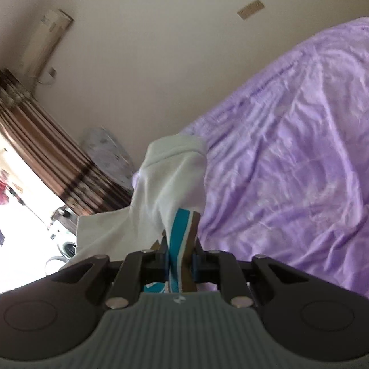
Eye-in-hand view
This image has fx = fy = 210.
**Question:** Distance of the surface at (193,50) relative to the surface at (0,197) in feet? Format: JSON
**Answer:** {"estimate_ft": 7.9}

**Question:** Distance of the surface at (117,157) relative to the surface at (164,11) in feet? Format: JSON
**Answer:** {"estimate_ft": 4.8}

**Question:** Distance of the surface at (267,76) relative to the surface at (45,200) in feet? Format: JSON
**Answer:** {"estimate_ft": 8.5}

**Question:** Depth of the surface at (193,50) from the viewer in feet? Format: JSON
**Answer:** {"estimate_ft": 5.0}

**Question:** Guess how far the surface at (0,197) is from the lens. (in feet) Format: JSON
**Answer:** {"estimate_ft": 5.4}

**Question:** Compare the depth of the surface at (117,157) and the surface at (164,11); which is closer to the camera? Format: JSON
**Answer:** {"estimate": "surface at (164,11)"}

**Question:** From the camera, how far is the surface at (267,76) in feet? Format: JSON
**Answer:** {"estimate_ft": 2.8}

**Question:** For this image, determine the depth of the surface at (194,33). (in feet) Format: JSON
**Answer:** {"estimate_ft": 4.8}

